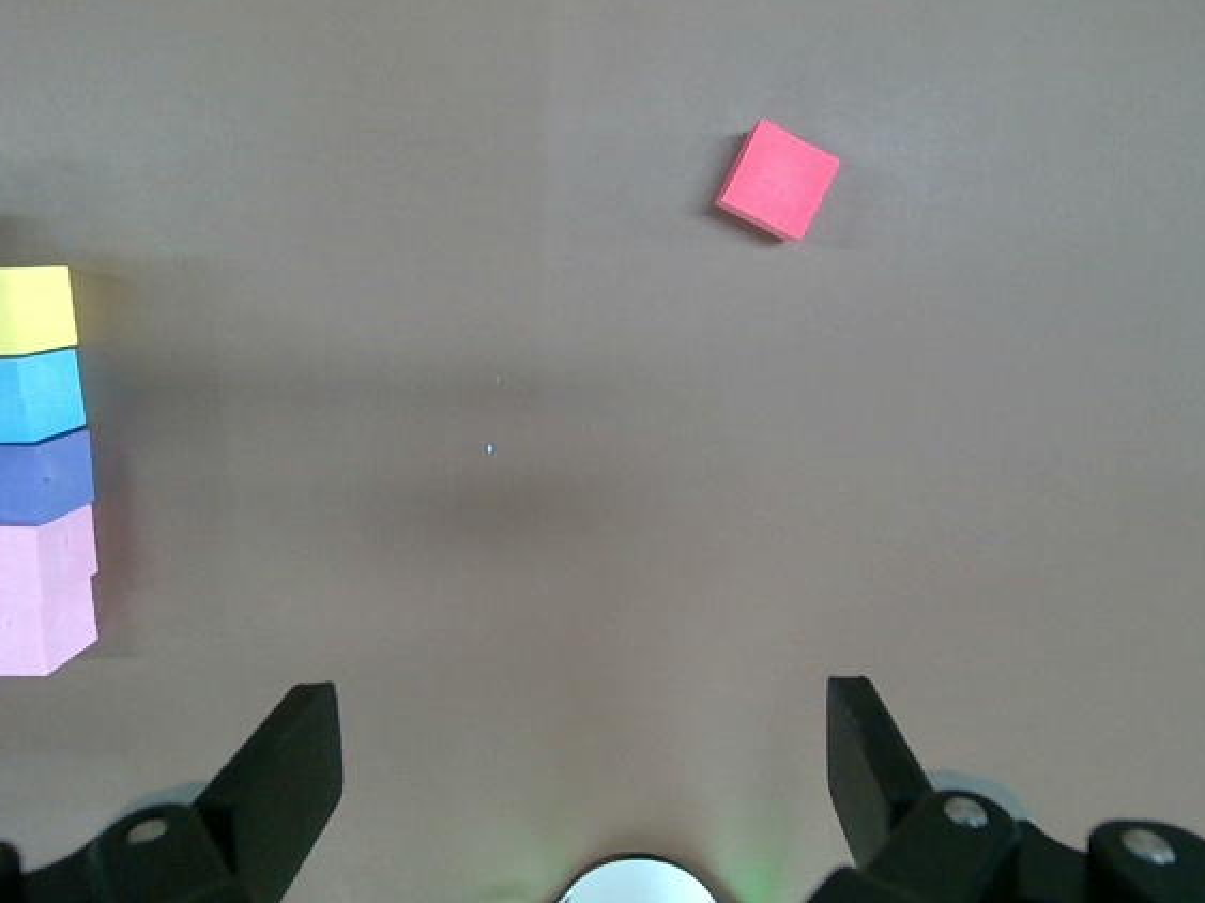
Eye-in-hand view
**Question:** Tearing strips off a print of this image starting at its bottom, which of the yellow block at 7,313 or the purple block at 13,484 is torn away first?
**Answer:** The purple block

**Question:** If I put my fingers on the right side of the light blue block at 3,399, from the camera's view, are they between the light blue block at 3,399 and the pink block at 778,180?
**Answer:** Yes

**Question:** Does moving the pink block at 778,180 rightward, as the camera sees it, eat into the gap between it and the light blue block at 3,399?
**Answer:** No

